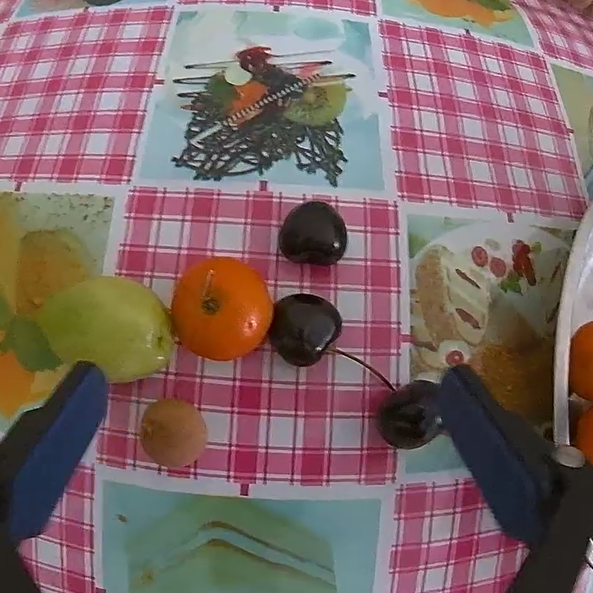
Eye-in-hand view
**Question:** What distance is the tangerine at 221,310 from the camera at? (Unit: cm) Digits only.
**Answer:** 13.8

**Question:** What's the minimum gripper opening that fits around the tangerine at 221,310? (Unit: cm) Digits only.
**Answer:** 3.5

